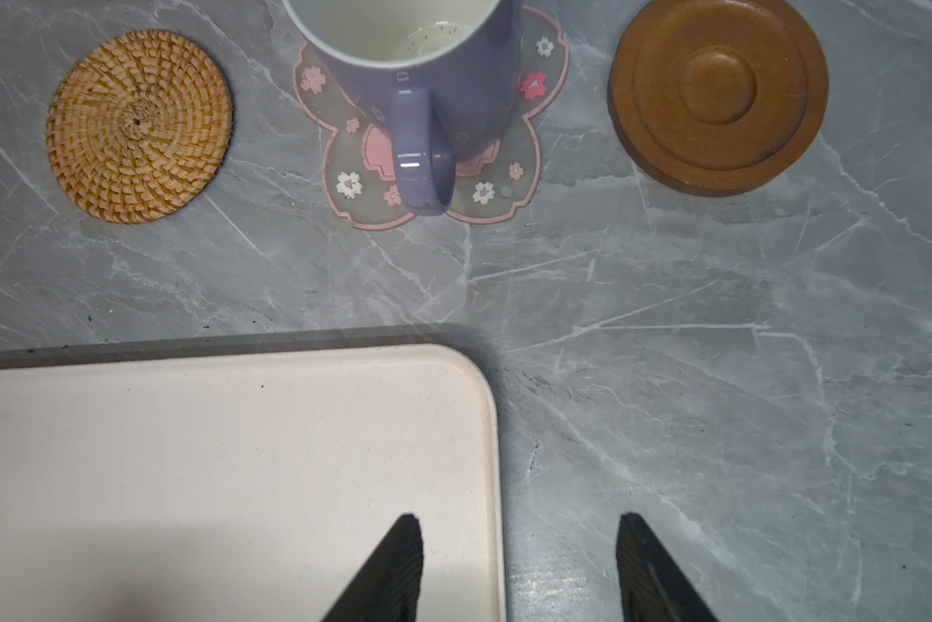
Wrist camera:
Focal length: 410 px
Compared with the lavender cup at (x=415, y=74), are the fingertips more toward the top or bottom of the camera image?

bottom

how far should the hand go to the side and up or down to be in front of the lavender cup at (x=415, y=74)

33 mm to the left, 89 mm up

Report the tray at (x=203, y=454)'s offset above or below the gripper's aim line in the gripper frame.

75 mm down

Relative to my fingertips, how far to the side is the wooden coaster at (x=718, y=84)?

109 mm to the right

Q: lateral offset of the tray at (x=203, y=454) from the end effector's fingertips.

162 mm to the left

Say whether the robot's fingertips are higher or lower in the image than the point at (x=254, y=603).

higher

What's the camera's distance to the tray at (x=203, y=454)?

approx. 213 mm

